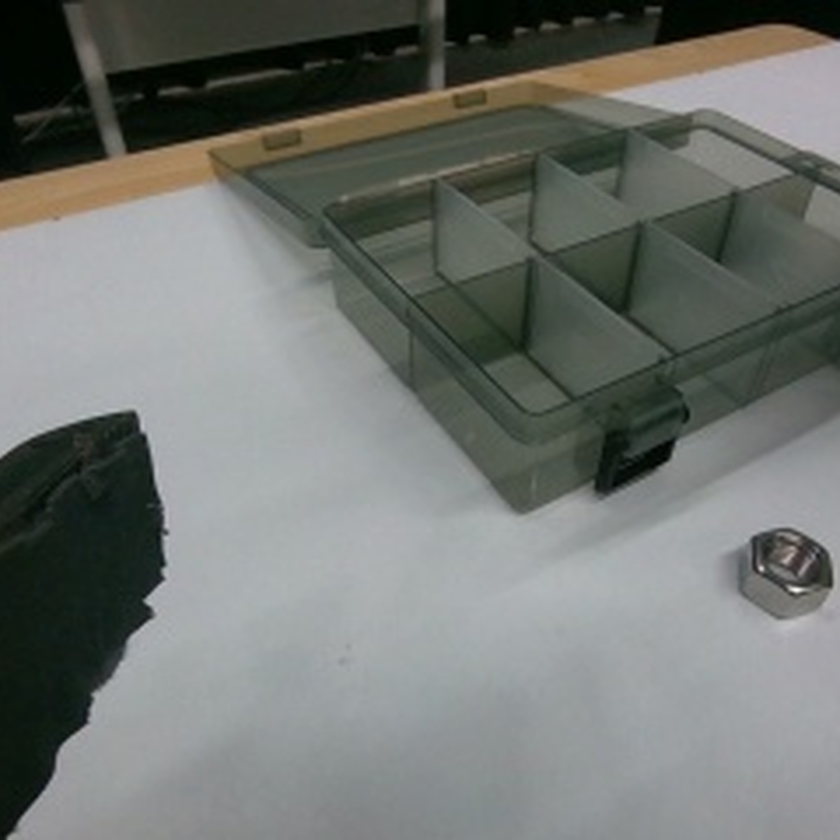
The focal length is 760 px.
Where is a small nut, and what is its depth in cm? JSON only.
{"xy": [789, 572], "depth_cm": 19.7}
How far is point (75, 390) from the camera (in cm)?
26.4
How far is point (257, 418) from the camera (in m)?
0.255
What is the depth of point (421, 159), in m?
0.390
